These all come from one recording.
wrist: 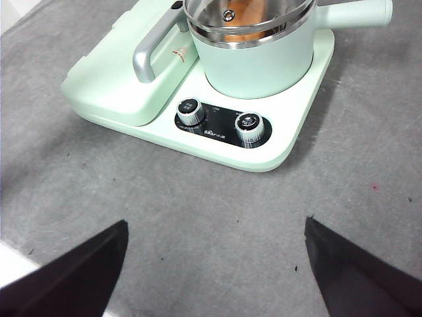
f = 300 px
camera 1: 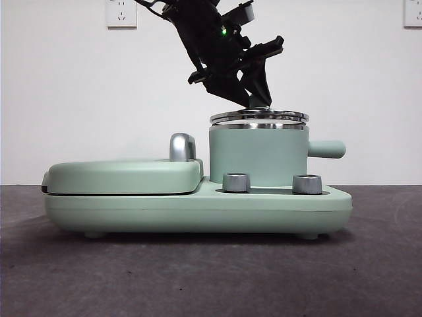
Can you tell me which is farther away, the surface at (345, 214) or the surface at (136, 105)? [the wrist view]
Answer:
surface at (136, 105)
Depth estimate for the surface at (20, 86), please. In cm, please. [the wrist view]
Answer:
62.2
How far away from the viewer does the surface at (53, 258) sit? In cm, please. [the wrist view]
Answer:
39.0
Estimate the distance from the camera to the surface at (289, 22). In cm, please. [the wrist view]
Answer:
31.8
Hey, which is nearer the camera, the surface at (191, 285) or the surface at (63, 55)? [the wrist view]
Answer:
surface at (191, 285)
